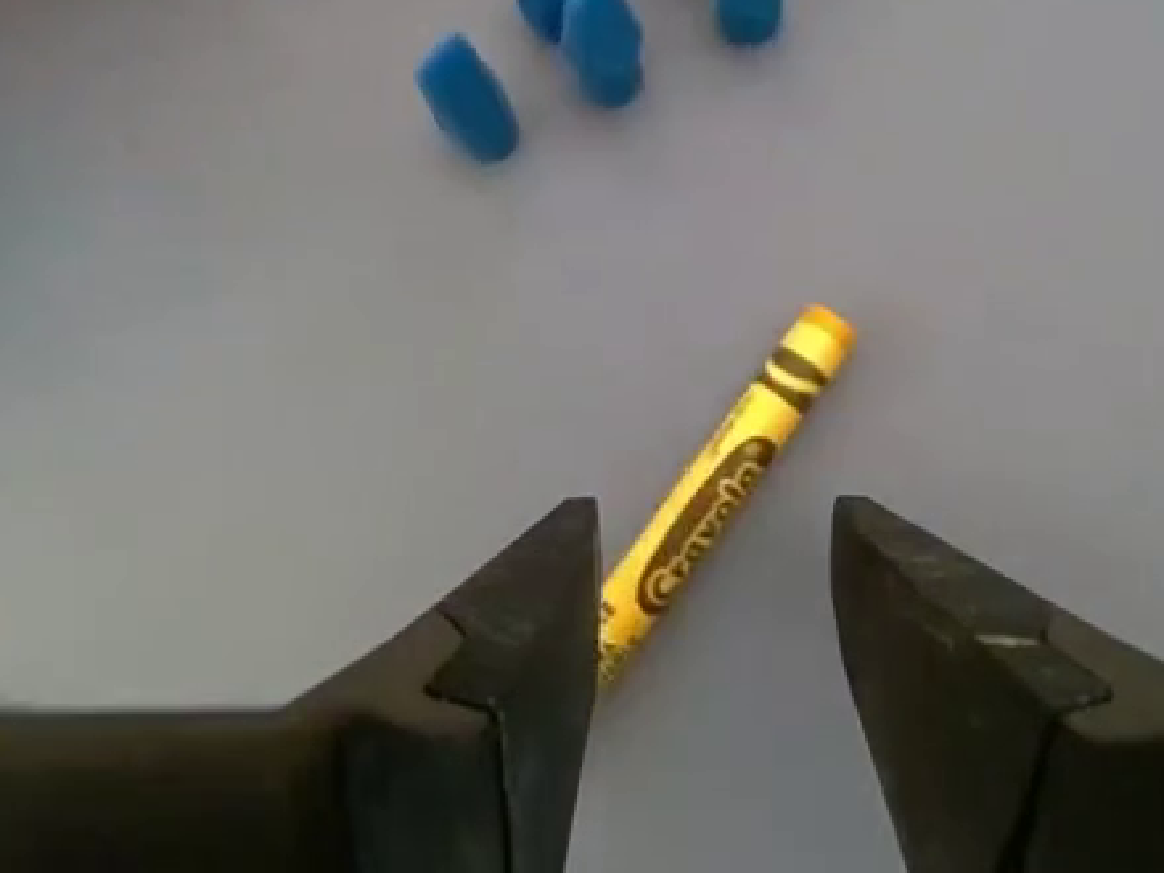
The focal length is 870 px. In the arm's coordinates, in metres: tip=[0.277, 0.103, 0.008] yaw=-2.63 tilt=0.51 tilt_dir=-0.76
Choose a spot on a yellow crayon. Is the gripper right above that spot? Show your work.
Yellow crayon: at (720, 496)
Spot straight below the gripper: (735, 540)
Offset right in the image ≈ -0.002 m
Offset up in the image ≈ 0.006 m
Image right, in the arm's axes = (cos(yaw), sin(yaw)) = (cos(-2.63), sin(-2.63)) = (-0.872, -0.490)
Image up, in the arm's axes = (-sin(yaw), cos(yaw)) = (0.490, -0.872)
Move = offset right × image right + offset up × image up = -0.002 × (-0.872, -0.490) + 0.006 × (0.490, -0.872) = (0.005, -0.004) m
New position = tip + move = (0.277, 0.103) + (0.005, -0.004) = (0.282, 0.099) m
Length of the move = √(0.005² + (-0.004)²) = 0.006 m
Lined up (within 0.02 m)? 0.006 < 0.02, so yes
